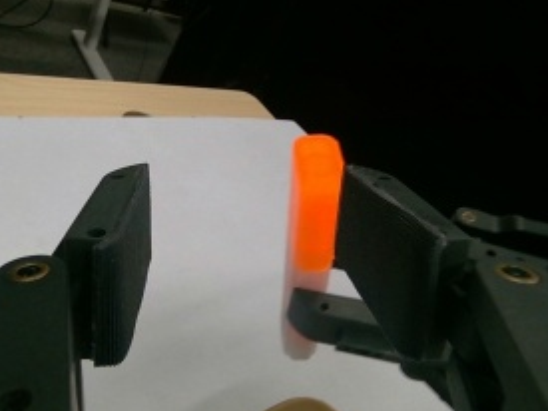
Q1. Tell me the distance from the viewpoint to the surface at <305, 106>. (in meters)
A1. 1.171

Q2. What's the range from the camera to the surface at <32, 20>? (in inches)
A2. 63.5

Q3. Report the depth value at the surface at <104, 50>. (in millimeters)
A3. 1697

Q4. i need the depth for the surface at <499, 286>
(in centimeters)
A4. 6.8

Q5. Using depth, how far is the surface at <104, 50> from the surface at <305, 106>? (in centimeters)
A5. 101.4

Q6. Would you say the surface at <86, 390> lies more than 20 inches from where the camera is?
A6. No.

